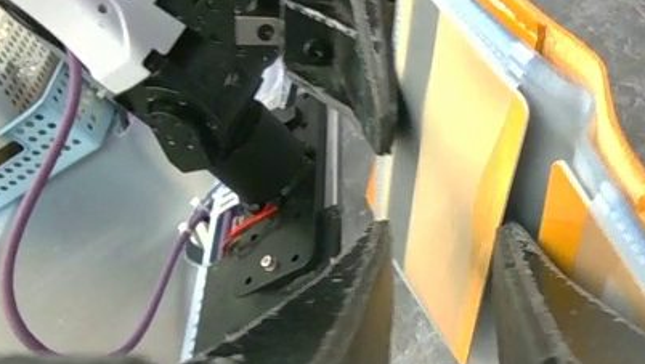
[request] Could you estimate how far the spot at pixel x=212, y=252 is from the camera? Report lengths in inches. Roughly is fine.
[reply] Approximately 22 inches.
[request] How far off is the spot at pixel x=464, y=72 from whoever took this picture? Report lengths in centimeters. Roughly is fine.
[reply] It's roughly 14 centimeters from the lens.
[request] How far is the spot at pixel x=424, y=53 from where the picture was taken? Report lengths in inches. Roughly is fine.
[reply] 6 inches.
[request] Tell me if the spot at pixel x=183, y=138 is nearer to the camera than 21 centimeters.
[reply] No.
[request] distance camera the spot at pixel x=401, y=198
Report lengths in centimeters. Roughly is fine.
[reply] Roughly 18 centimeters.
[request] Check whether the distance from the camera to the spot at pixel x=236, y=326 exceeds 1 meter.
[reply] No.
